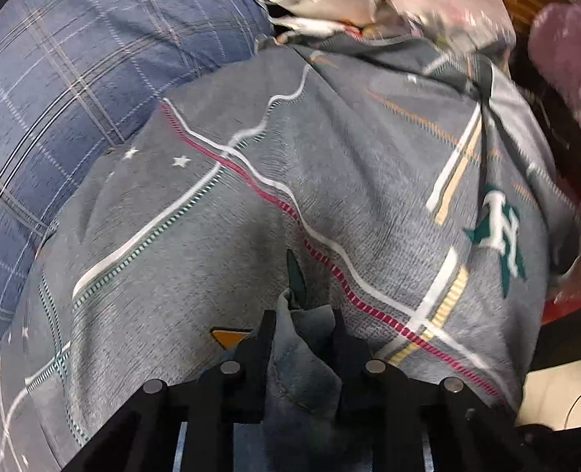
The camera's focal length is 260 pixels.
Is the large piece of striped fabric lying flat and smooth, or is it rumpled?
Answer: The large striped fabric is rumpled.
Tell me how far into the scene the spot at x=498, y=236 sits, measured from the camera. Use centimetres. A rough figure will do. Format: JSON
Answer: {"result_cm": 15}
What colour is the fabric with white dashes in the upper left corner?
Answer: The fabric in the upper left corner is blue.
Work out whether the gray bedspread at x=228, y=236 or the spot at x=303, y=370 is the more distant one. Format: JSON
Answer: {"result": "gray bedspread"}
Could you work out the distance between the gray bedspread at x=228, y=236 and the spot at x=303, y=370 (centimetres)? A rough figure will do. Format: JSON
Answer: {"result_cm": 10}
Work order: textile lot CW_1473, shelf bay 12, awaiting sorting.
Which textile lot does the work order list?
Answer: The work order lists textile lot CW_1473.
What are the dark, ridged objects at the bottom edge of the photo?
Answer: Gripper fingers
